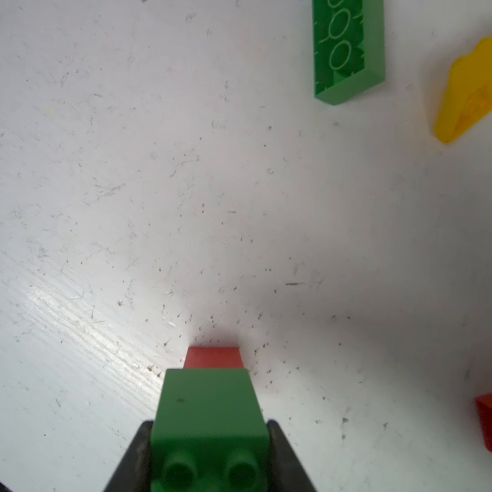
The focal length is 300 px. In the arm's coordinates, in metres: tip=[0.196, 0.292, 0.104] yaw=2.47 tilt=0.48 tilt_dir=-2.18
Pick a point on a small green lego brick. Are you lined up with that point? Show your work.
Small green lego brick: pixel (348, 19)
Going straight down, the gripper lands at: (211, 436)
Error right in the picture ≈ 0.071 m
Error up in the picture ≈ 0.175 m
Picture right, in the arm's axes = (cos(yaw), sin(yaw)) = (cos(2.47), sin(2.47)) = (-0.783, 0.622)
Picture up, in the arm's axes = (-sin(yaw), cos(yaw)) = (-0.622, -0.783)
Move = error right × picture right + error up × picture up = 0.071 × (-0.783, 0.622) + 0.175 × (-0.622, -0.783) = (-0.164, -0.093) m
Goal = tip + move = (0.196, 0.292) + (-0.164, -0.093) = (0.032, 0.199) m
Length of the move = √((-0.164)² + (-0.093)²) = 0.189 m
Lined up (within 0.02 m)? 0.189 ≥ 0.02, so no
